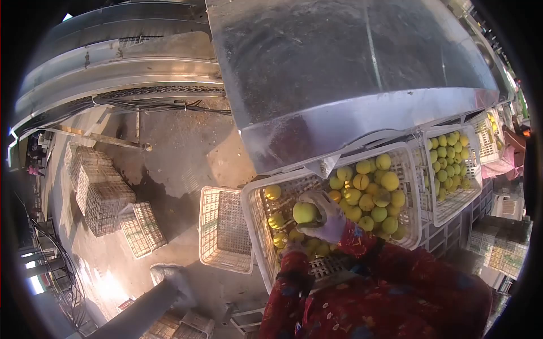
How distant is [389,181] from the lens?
471 mm

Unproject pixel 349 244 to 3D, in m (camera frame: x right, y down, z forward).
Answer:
(0.165, 0.147, 0.329)

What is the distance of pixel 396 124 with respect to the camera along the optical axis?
0.15 meters

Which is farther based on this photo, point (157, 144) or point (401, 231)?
point (157, 144)

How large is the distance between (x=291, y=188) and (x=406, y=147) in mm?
450

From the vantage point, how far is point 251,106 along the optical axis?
0.13 m

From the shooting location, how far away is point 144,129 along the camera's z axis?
153.7 cm

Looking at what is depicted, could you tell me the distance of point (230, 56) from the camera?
0.13 metres

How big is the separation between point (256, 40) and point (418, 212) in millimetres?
592

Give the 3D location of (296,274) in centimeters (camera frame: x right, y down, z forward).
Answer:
(6.2, 25.9, 40.3)

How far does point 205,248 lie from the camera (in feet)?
3.50

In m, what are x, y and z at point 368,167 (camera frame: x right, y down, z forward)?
(0.329, -0.032, 0.537)

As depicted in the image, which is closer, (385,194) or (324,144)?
(324,144)

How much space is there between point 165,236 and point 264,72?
2.01m

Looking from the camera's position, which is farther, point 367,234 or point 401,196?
point 401,196

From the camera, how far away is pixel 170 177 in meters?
1.50

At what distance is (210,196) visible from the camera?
1.09 meters

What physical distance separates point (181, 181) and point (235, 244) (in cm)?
78.5

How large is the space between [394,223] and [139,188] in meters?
2.26

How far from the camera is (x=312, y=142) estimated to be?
5.79 inches

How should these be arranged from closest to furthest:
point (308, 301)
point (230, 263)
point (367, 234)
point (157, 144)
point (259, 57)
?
point (259, 57) < point (367, 234) < point (308, 301) < point (230, 263) < point (157, 144)

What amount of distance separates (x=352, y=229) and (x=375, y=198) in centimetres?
20.7

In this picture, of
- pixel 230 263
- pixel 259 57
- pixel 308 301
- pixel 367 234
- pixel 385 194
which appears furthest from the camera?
pixel 230 263
